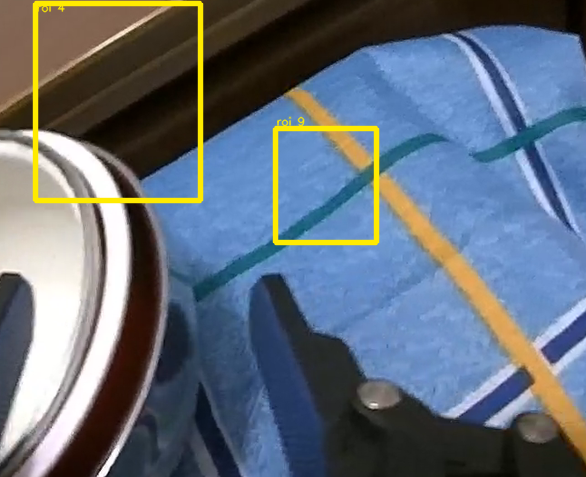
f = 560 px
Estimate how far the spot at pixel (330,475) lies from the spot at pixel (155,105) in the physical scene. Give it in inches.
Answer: 7.0 inches
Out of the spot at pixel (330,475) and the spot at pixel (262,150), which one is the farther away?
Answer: the spot at pixel (262,150)
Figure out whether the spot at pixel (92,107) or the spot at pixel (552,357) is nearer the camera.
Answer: the spot at pixel (552,357)
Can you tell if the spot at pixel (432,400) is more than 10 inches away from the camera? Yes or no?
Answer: no
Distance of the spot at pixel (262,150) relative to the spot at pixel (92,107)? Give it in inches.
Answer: 2.6 inches
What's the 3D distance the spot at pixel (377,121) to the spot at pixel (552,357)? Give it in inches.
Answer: 3.9 inches
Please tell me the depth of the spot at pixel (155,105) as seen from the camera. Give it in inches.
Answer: 8.4 inches
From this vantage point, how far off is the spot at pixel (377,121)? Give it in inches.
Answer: 7.4 inches
